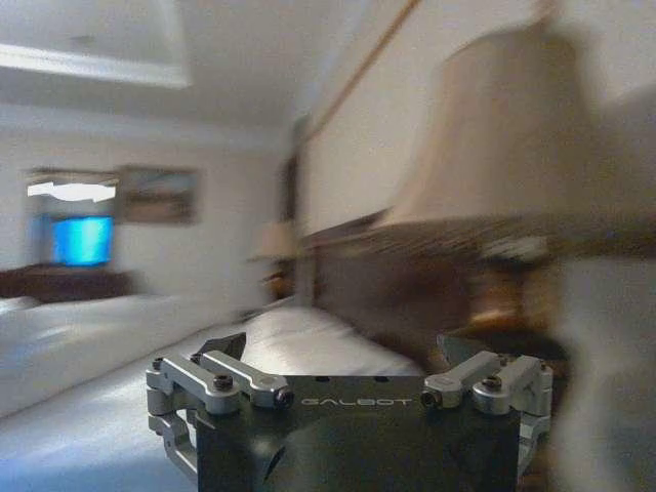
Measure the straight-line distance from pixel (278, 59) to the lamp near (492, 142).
2.85 m

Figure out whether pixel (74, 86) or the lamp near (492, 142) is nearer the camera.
the lamp near (492, 142)

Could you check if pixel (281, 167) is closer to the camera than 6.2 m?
yes

